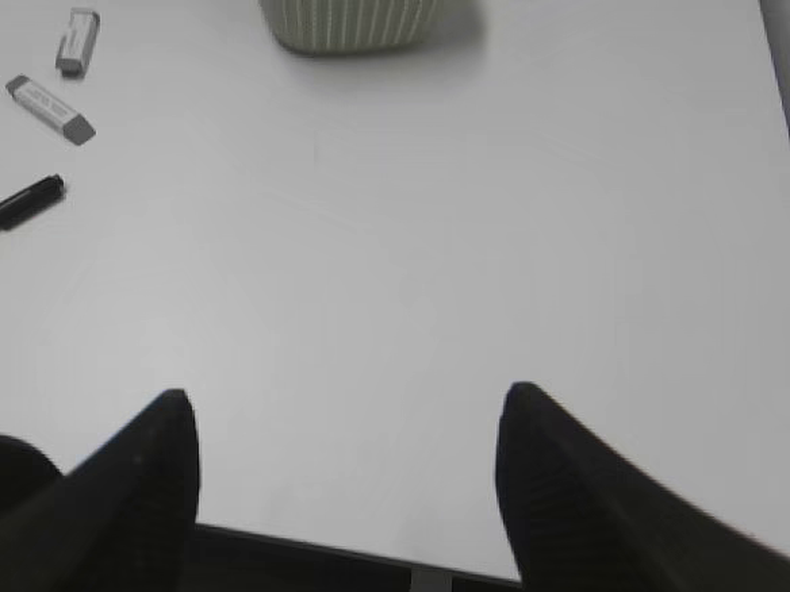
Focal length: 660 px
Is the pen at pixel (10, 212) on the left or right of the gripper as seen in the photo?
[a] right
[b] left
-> b
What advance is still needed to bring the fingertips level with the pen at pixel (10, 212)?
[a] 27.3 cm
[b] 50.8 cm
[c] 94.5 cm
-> a
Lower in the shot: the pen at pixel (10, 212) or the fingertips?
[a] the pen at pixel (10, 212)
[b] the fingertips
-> b
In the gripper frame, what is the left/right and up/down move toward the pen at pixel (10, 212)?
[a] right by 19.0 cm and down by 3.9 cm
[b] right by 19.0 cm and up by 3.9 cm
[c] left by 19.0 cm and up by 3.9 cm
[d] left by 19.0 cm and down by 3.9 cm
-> d
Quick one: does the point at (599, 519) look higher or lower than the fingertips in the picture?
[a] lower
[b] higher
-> a
